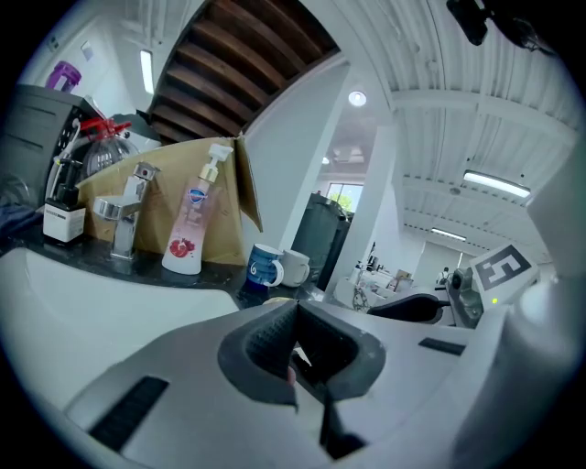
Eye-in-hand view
Need to know how much deeper the point at column 406, row 216 is than the point at column 285, row 129. (in centimeters) Answer: about 268.5 centimeters
From this vantage point, how far off is the point at column 295, row 201 in centimeters? Answer: about 76.9 centimeters
Estimate the camera's range to the point at column 378, row 167. (in centimeters) Answer: about 131.7 centimeters
I need to know which is nearer the camera, the point at column 168, row 210 or the point at column 236, row 175. Answer: the point at column 168, row 210
From where this photo was taken, how far away is the point at column 334, row 116 in centimeters? Answer: about 78.3 centimeters
Distance of the point at column 406, row 216 relative to the point at column 334, row 116 in centimeters? Answer: about 447.3 centimeters
